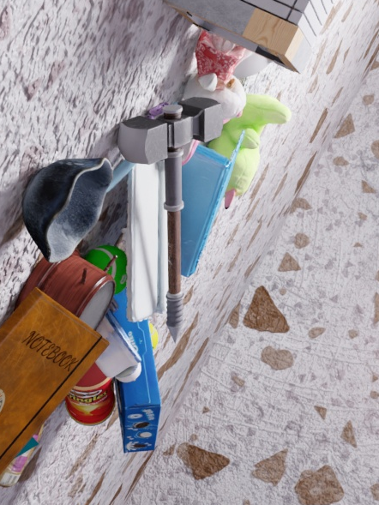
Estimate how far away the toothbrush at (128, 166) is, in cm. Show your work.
Edge pixels: (161, 102), (109, 192)
Actual size across the line of sight ~ 12.3 cm
Size in the image = sqrt((161 - 109)**2 + (192 - 102)**2) = 104 px
Focal length ~ 790 px
Distance = focal length * actual size / size in the image = 790 * 12.3 / 104 = 93.4 cm
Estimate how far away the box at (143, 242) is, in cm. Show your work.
Edge pixels: (143, 164), (147, 319)
Actual size across the line of sight ~ 20.3 cm
Size in the image = sqrt((147 - 143)**2 + (319 - 164)**2) = 155 px
Distance = focal length * actual size / size in the image = 790 * 20.3 / 155 = 103.5 cm
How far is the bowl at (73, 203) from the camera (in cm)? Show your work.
Edge pixels: (66, 158), (65, 258)
Actual size across the line of sight ~ 9.6 cm
Size in the image = sqrt((66 - 65)**2 + (258 - 158)**2) = 100 px
Distance = focal length * actual size / size in the image = 790 * 9.6 / 100 = 75.8 cm
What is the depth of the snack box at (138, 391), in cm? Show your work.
Edge pixels: (126, 288), (143, 451)
Actual size across the line of sight ~ 25.6 cm
Size in the image = sqrt((143 - 126)**2 + (451 - 288)**2) = 164 px
Distance = focal length * actual size / size in the image = 790 * 25.6 / 164 = 123.3 cm
